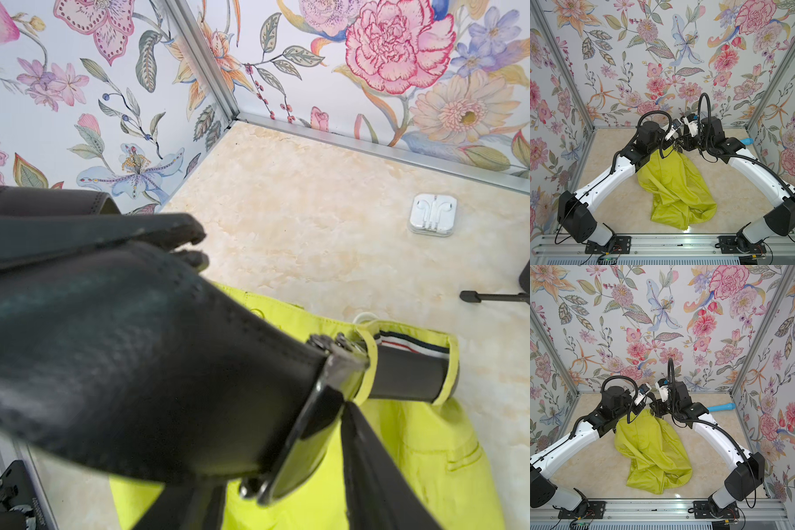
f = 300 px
From the hand's current position, the white earphone case @ (432, 214) is to the right.
Along where the gripper points, the separation between its tips and the white earphone case @ (432, 214) is 34 cm.
